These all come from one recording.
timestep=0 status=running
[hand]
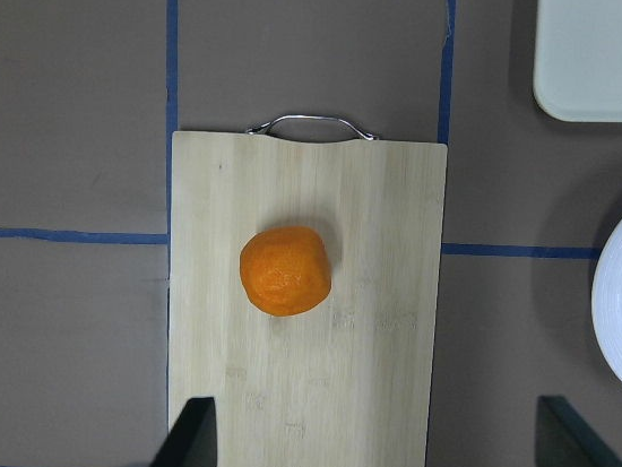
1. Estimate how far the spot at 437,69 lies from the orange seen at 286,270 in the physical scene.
8.7 inches
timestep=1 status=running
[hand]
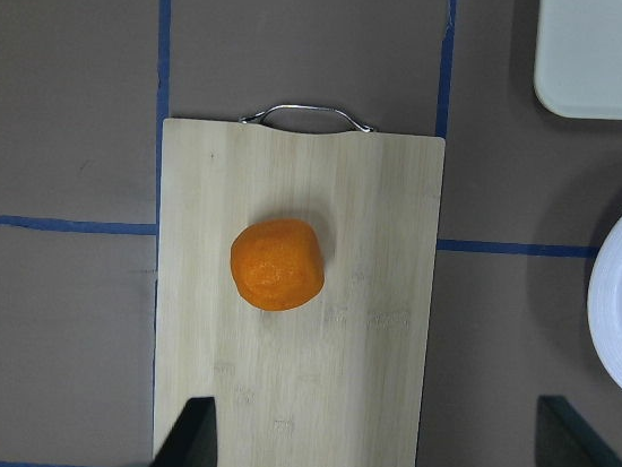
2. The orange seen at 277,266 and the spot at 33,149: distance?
9.7 inches
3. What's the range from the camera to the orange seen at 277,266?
15.7 inches
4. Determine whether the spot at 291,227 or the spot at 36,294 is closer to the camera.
The spot at 291,227
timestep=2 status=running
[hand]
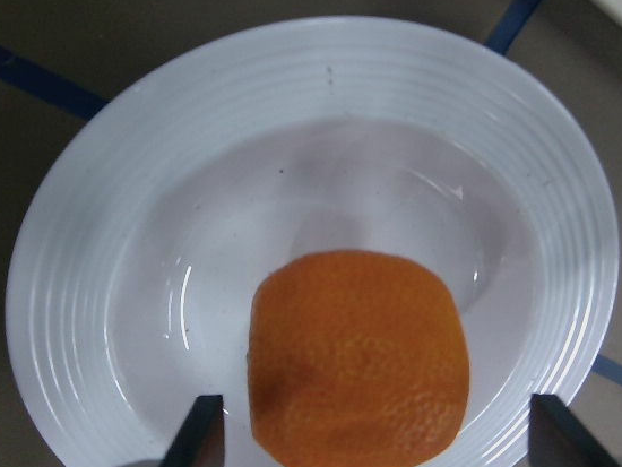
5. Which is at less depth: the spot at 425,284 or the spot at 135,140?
The spot at 135,140
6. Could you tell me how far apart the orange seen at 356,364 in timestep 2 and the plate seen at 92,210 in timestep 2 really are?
3.9 inches
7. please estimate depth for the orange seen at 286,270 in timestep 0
16.3 inches
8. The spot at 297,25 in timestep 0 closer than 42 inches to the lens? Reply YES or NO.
YES
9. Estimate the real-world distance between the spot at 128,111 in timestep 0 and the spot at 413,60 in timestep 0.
10.2 inches
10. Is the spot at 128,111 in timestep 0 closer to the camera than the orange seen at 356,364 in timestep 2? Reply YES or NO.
NO
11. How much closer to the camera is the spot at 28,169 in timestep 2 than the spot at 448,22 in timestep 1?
9.5 inches
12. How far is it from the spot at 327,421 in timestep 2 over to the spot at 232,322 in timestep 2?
2.9 inches
